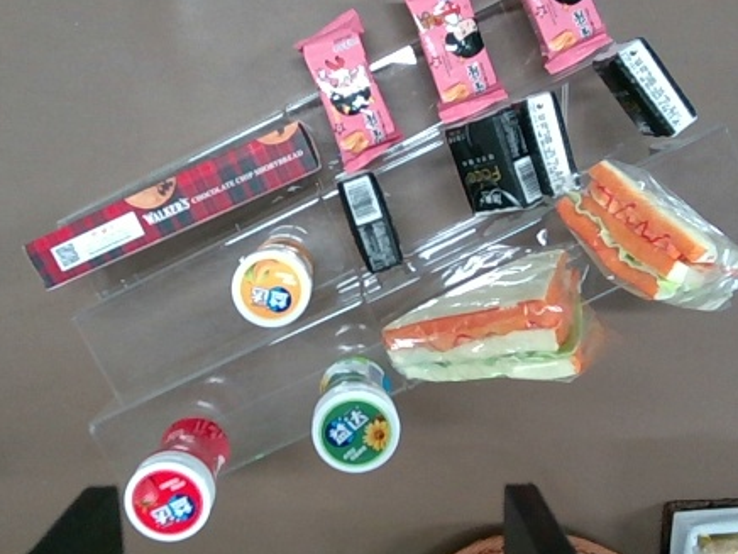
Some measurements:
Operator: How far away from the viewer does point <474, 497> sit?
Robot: Somewhere near 26.3 inches.
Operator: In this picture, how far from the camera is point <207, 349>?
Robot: I'd estimate 24.1 inches.
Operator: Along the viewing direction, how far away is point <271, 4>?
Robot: 23.0 inches, roughly.
